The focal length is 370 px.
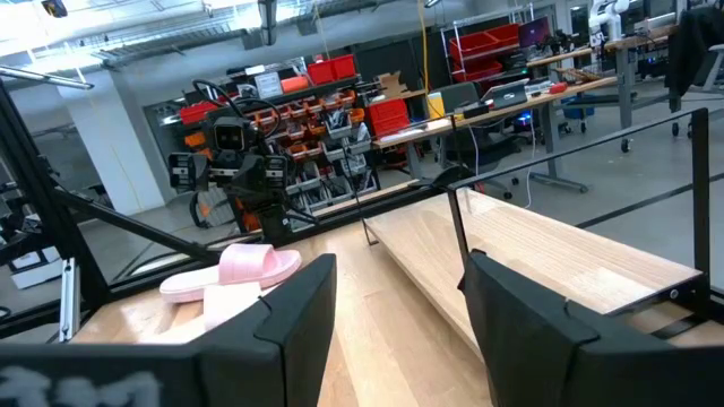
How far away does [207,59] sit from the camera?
16.465 ft

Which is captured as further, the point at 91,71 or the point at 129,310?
the point at 91,71

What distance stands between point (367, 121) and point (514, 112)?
1.01 metres

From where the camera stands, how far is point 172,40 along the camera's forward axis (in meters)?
4.77

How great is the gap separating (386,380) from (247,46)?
5547 mm

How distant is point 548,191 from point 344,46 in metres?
3.62

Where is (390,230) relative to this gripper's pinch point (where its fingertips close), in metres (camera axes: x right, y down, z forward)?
(0.035, 0.021, 0.482)

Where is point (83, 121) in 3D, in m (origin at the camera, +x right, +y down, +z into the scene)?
(-3.716, -1.115, 4.805)

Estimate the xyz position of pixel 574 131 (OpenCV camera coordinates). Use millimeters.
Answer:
(2366, -826, 4066)

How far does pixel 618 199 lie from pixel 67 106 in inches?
242.53

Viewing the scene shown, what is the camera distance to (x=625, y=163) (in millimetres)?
3051

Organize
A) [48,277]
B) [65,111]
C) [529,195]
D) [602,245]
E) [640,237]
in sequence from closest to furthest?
[602,245], [640,237], [529,195], [48,277], [65,111]

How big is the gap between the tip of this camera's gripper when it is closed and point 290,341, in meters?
0.05

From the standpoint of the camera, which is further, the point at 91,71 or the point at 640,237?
the point at 91,71

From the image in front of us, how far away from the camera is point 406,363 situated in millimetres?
364

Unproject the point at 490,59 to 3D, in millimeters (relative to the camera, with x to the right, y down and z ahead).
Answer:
(1752, -2008, 4997)

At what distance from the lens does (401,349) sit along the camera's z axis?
383 mm

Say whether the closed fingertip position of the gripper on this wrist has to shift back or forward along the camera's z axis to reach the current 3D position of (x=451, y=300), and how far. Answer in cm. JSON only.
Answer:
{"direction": "forward", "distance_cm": 24.9}

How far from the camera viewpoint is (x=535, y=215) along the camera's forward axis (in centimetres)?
50.5

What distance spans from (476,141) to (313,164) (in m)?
1.38

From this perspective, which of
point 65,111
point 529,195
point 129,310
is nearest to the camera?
point 129,310

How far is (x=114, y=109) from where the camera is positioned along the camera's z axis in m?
4.88

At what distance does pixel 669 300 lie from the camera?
1.021 feet

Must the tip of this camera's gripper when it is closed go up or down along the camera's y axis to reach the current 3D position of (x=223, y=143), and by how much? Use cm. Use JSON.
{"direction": "up", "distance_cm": 12.1}

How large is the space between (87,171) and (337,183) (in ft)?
14.21

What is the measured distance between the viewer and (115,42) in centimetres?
457.5

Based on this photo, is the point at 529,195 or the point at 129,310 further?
the point at 529,195
